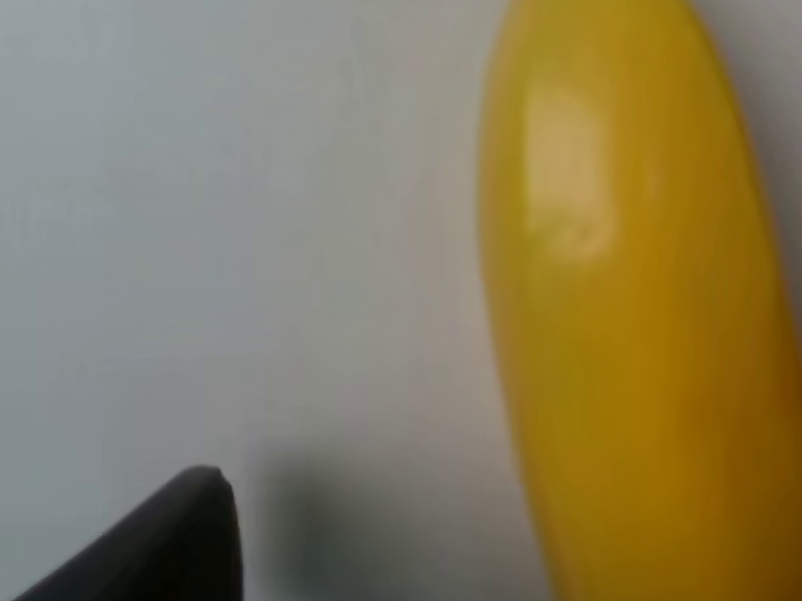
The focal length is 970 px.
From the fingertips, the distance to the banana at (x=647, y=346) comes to 3.2 centimeters.
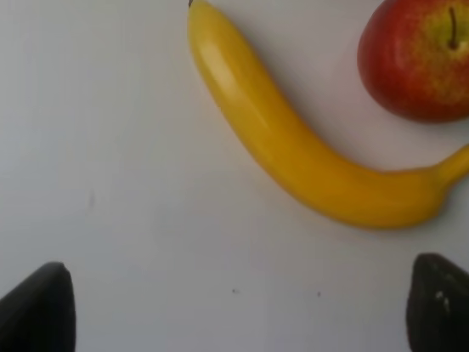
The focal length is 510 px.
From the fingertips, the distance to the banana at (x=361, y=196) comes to 17.4 centimeters.
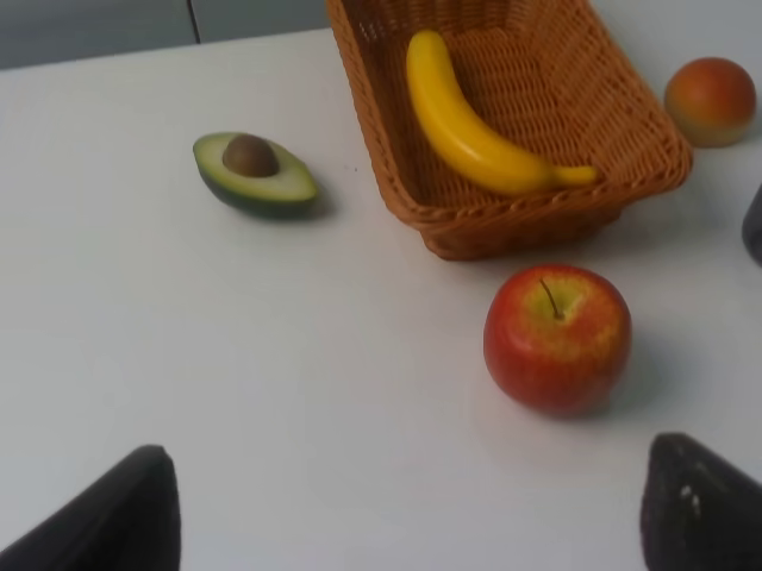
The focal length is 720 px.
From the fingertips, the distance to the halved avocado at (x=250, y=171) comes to 39.9 centimeters.
